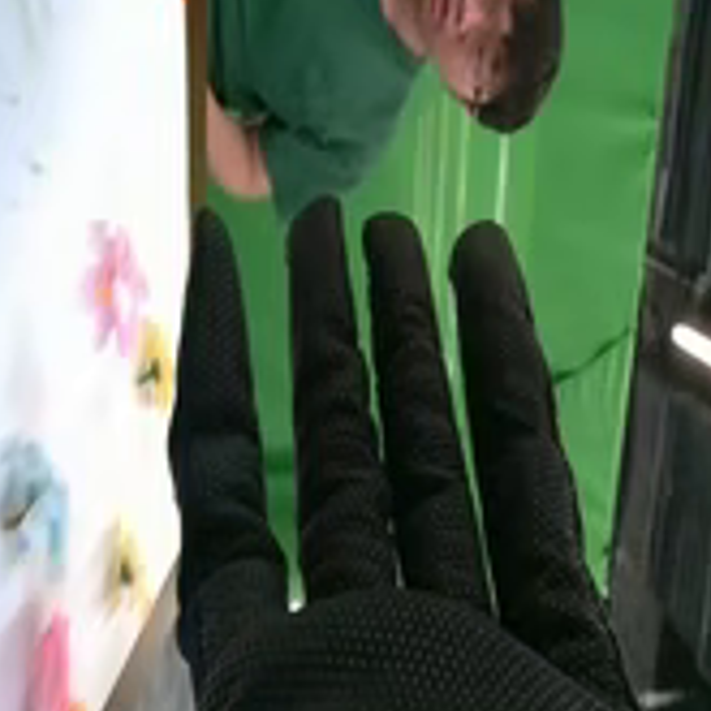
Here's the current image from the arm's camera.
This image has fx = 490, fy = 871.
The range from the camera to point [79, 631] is 0.325 m.
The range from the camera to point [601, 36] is 1.337 m.
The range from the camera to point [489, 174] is 1.417 m.
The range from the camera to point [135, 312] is 0.356 m.
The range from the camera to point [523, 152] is 1.412 m.
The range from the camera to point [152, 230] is 0.407 m.
